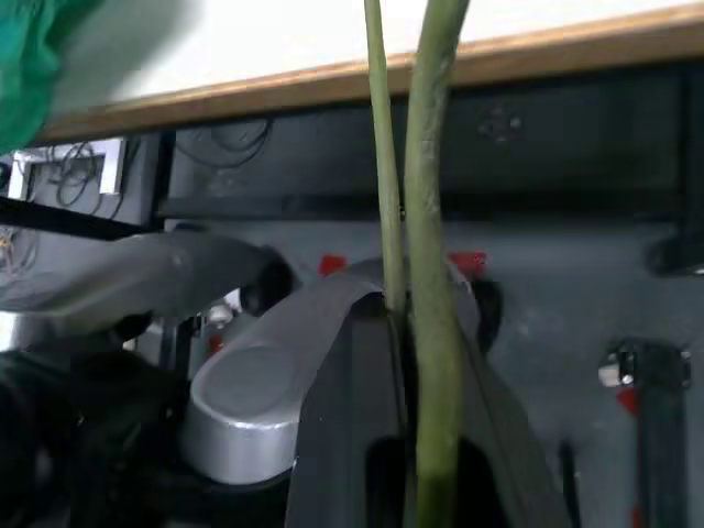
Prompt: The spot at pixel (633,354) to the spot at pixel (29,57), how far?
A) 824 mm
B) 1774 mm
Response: A)

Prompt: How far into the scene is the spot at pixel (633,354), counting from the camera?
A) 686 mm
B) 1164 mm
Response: A)

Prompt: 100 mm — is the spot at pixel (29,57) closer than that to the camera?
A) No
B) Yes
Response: A)

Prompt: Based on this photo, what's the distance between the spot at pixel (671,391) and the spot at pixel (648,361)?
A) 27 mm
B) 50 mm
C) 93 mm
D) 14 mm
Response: B)

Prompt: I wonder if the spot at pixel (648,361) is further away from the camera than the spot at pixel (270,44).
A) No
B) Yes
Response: B)

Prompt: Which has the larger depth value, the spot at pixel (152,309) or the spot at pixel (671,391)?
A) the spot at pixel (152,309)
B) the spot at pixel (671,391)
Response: B)

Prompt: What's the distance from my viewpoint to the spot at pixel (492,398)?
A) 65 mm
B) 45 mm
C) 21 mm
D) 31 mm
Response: A)

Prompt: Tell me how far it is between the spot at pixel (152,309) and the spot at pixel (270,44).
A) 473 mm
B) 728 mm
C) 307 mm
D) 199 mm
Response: C)

